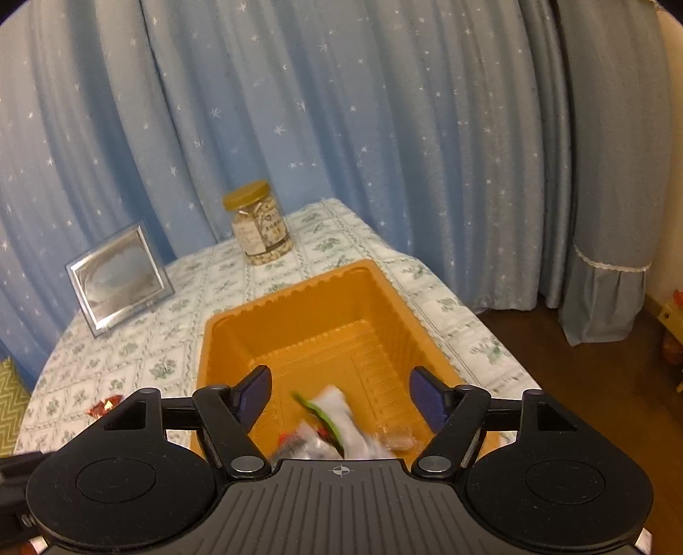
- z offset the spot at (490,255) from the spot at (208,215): 16 inches.
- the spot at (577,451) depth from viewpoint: 2 inches.
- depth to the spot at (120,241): 21 inches.
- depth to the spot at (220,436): 3 inches.
